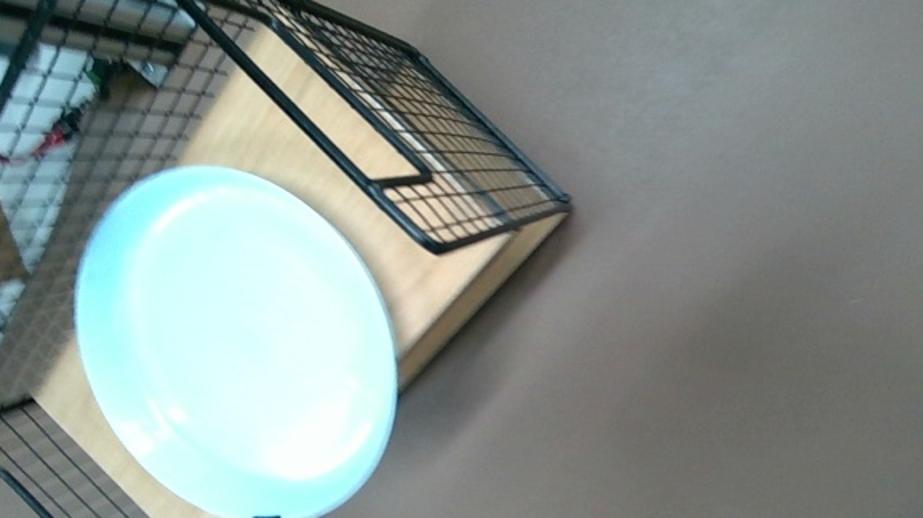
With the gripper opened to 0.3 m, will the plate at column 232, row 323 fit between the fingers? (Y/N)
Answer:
Y
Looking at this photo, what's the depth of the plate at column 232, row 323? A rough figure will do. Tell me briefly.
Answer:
In this image, the depth of the plate at column 232, row 323 is roughly 0.32 m.
